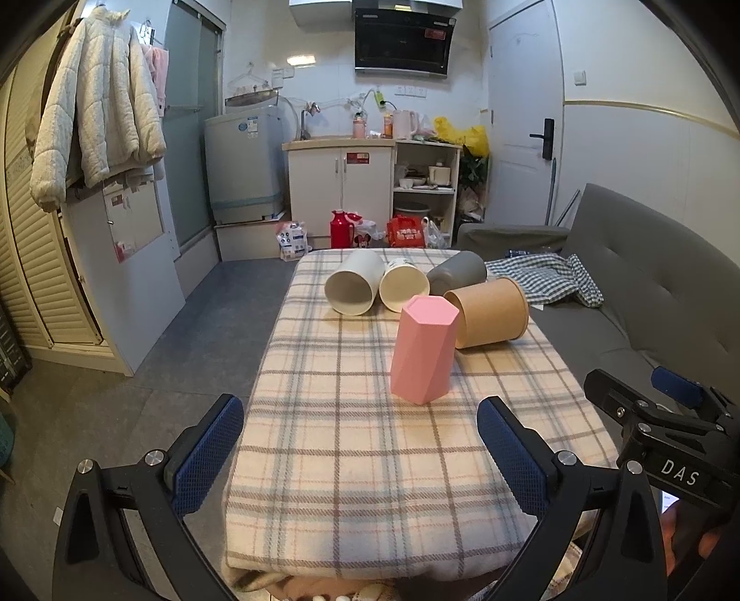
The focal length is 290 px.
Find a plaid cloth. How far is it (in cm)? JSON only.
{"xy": [350, 481], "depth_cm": 20.7}
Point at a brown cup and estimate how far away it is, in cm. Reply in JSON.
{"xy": [494, 309], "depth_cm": 30.7}
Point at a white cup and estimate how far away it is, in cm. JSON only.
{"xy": [404, 280], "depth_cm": 40.0}
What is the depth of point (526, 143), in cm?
131.6
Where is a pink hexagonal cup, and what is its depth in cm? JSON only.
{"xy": [428, 328], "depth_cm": 23.6}
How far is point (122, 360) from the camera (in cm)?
88.2
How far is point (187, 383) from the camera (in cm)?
94.1
